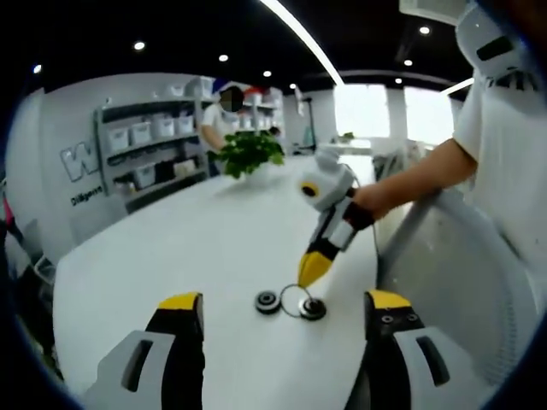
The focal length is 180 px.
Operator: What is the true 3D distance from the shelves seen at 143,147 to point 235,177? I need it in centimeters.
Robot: 161.6
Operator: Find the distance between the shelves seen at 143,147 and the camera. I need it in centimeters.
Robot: 159.0
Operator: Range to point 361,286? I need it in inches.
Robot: 11.4
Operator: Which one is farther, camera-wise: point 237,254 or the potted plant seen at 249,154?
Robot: potted plant seen at 249,154
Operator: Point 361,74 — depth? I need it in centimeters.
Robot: 347.1
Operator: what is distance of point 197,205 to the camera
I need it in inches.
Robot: 31.9
